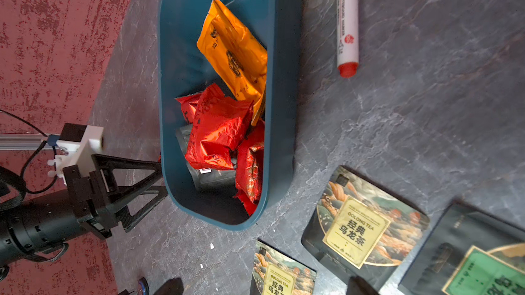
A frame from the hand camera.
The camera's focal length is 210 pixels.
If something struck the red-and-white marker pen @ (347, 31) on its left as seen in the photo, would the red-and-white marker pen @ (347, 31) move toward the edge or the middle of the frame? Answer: The edge
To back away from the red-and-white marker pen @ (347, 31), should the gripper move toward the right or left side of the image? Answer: Left
